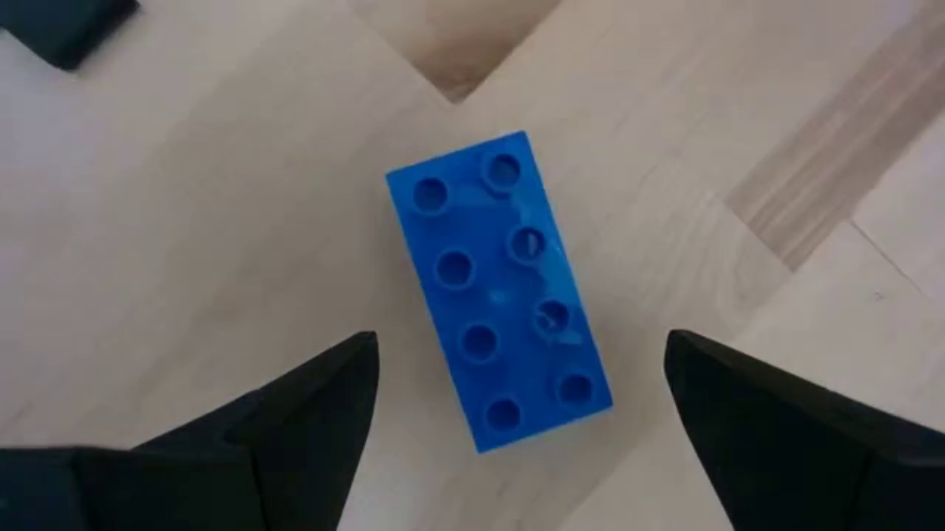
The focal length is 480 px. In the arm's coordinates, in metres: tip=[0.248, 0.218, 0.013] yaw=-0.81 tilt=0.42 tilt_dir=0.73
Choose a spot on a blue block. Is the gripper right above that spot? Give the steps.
Blue block: at (499, 289)
Spot straight below the gripper: (519, 351)
Error right in the picture ≈ -0.005 m
Error up in the picture ≈ 0.014 m
Picture right, in the arm's axes = (cos(yaw), sin(yaw)) = (cos(-0.81), sin(-0.81)) = (0.689, -0.724)
Picture up, in the arm's axes = (-sin(yaw), cos(yaw)) = (0.724, 0.689)
Move = error right · picture right + error up · picture up = -0.005 · (0.689, -0.724) + 0.014 · (0.724, 0.689) = (0.007, 0.013) m
New position = tip + move = (0.248, 0.218) + (0.007, 0.013) = (0.255, 0.231) m
Distance to move = √(0.007² + 0.013²) = 0.015 m
Lined up (within 0.02 m)? 0.015 < 0.02, so yes
